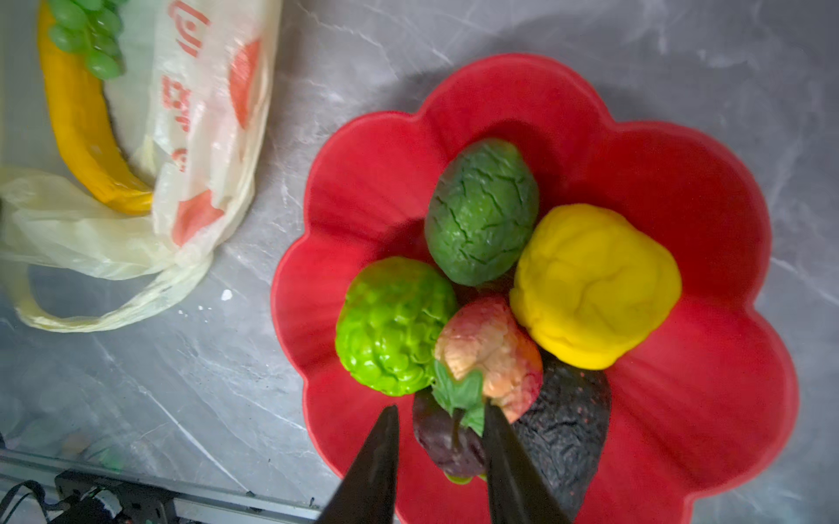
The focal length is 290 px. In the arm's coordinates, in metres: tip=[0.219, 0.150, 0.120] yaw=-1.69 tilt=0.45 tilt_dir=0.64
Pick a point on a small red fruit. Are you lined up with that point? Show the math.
Small red fruit: pixel (492, 349)
Spot straight below the gripper: (457, 371)
Error right in the picture ≈ 0.013 m
Error up in the picture ≈ 0.009 m
Picture right, in the arm's axes = (cos(yaw), sin(yaw)) = (cos(-1.69), sin(-1.69)) = (-0.119, -0.993)
Picture up, in the arm's axes = (-sin(yaw), cos(yaw)) = (0.993, -0.119)
Move = error right × picture right + error up × picture up = 0.013 × (-0.119, -0.993) + 0.009 × (0.993, -0.119) = (0.007, -0.014) m
Goal = tip + move = (0.219, 0.150) + (0.007, -0.014) = (0.226, 0.136) m
Length of the move = √(0.007² + (-0.014)²) = 0.016 m
Lined up (within 0.02 m)? 0.016 < 0.02, so yes
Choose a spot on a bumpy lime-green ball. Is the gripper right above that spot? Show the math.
Bumpy lime-green ball: pixel (393, 325)
Spot straight below the gripper: (457, 371)
Error right in the picture ≈ -0.034 m
Error up in the picture ≈ 0.010 m
Picture right, in the arm's axes = (cos(yaw), sin(yaw)) = (cos(-1.69), sin(-1.69)) = (-0.119, -0.993)
Picture up, in the arm's axes = (-sin(yaw), cos(yaw)) = (0.993, -0.119)
Move = error right × picture right + error up × picture up = -0.034 × (-0.119, -0.993) + 0.010 × (0.993, -0.119) = (0.014, 0.033) m
Goal = tip + move = (0.219, 0.150) + (0.014, 0.033) = (0.233, 0.183) m
Length of the move = √(0.014² + 0.033²) = 0.036 m
Lined up (within 0.02 m)? 0.036 ≥ 0.02, so no
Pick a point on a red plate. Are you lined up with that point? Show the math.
Red plate: pixel (376, 182)
Spot straight below the gripper: (457, 371)
Error right in the picture ≈ -0.062 m
Error up in the picture ≈ 0.077 m
Picture right, in the arm's axes = (cos(yaw), sin(yaw)) = (cos(-1.69), sin(-1.69)) = (-0.119, -0.993)
Picture up, in the arm's axes = (-sin(yaw), cos(yaw)) = (0.993, -0.119)
Move = error right × picture right + error up × picture up = -0.062 × (-0.119, -0.993) + 0.077 × (0.993, -0.119) = (0.084, 0.052) m
Goal = tip + move = (0.219, 0.150) + (0.084, 0.052) = (0.303, 0.202) m
Length of the move = √(0.084² + 0.052²) = 0.099 m
Lined up (within 0.02 m)? 0.099 ≥ 0.02, so no
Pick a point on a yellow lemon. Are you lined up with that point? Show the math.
Yellow lemon: pixel (595, 285)
Spot straight below the gripper: (457, 371)
Error right in the picture ≈ 0.051 m
Error up in the picture ≈ 0.035 m
Picture right, in the arm's axes = (cos(yaw), sin(yaw)) = (cos(-1.69), sin(-1.69)) = (-0.119, -0.993)
Picture up, in the arm's axes = (-sin(yaw), cos(yaw)) = (0.993, -0.119)
Move = error right × picture right + error up × picture up = 0.051 × (-0.119, -0.993) + 0.035 × (0.993, -0.119) = (0.029, -0.055) m
Goal = tip + move = (0.219, 0.150) + (0.029, -0.055) = (0.248, 0.095) m
Length of the move = √(0.029² + (-0.055)²) = 0.062 m
Lined up (within 0.02 m)? 0.062 ≥ 0.02, so no
